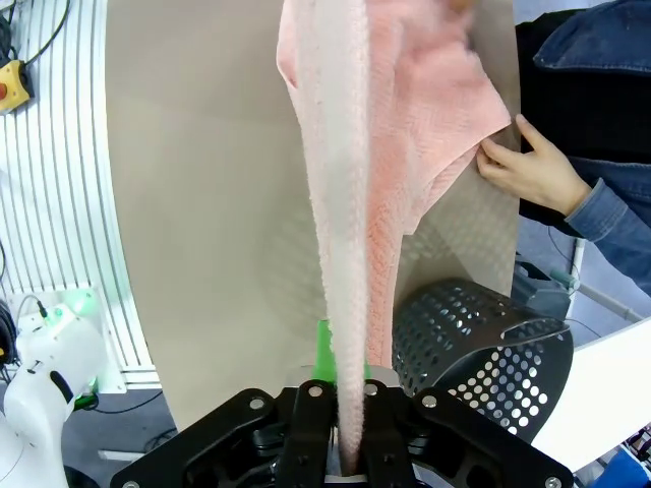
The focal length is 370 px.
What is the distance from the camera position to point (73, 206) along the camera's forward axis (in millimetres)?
546

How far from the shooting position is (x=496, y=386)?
1.723ft

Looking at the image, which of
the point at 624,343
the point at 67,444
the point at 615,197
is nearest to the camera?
the point at 615,197

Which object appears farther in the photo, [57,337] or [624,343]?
[624,343]

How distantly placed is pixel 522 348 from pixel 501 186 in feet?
0.824

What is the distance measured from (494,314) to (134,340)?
0.626 metres

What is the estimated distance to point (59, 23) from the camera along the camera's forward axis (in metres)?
0.441

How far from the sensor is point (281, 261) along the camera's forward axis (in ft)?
1.619

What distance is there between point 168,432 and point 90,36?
1717mm

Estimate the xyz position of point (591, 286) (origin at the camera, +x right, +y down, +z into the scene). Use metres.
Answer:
(1.489, 0.205, 1.682)

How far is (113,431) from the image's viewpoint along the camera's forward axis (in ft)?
4.945

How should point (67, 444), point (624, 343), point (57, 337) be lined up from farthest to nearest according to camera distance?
point (67, 444), point (624, 343), point (57, 337)

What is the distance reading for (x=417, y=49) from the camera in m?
0.436

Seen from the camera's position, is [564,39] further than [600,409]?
No

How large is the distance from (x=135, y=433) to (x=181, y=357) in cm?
148.3

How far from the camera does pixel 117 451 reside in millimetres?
1547

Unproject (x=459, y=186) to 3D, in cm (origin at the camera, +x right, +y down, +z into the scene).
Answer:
(19.3, -9.2, 50.6)

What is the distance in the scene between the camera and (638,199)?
0.332 meters

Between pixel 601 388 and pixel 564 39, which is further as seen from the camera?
pixel 601 388

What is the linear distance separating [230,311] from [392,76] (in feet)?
1.270

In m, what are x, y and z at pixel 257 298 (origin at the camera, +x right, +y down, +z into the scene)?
(-0.096, 0.068, 0.503)

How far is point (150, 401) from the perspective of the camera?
4.860ft

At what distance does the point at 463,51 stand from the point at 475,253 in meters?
0.305
